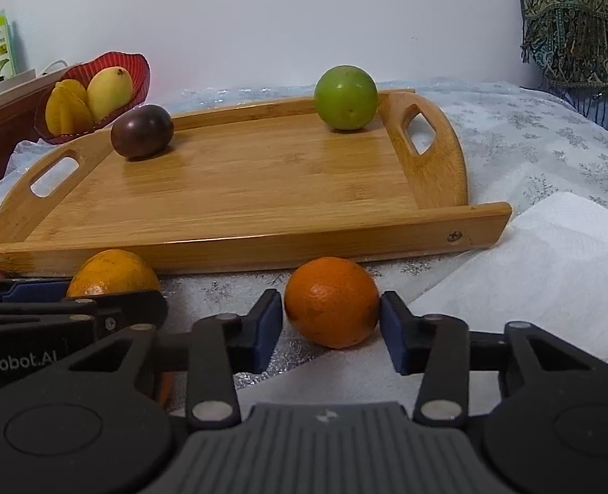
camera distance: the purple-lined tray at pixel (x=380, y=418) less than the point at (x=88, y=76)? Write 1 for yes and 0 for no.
Not in the image
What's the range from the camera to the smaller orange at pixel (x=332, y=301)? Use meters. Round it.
0.14
